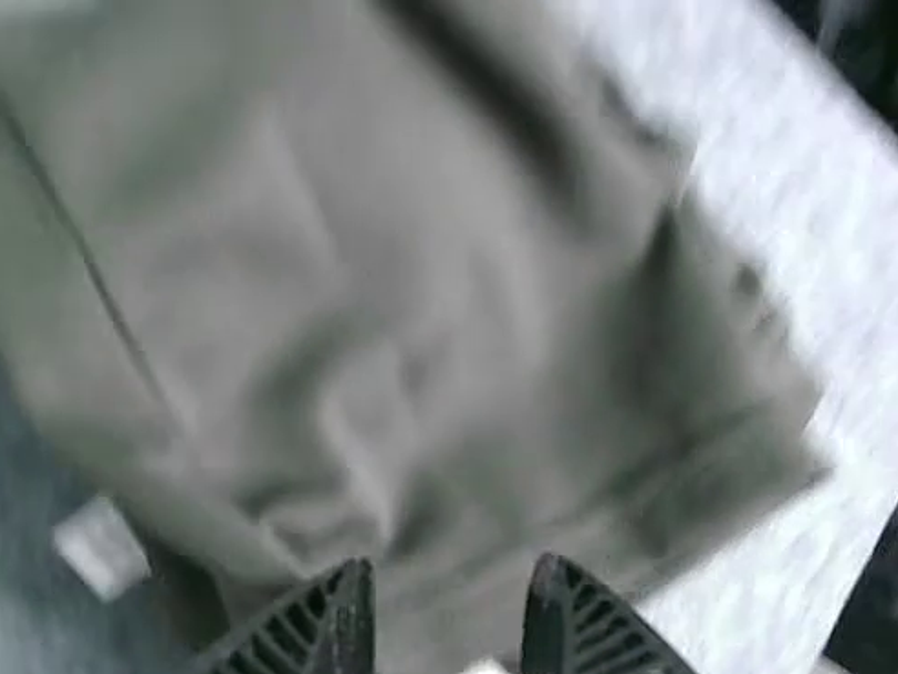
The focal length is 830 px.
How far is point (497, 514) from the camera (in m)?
0.201
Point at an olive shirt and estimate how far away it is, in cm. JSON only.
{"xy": [375, 274], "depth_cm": 19.8}
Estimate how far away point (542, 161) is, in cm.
21.4
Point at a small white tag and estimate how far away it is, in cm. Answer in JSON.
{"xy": [99, 545], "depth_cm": 18.0}
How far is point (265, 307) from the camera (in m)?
0.186
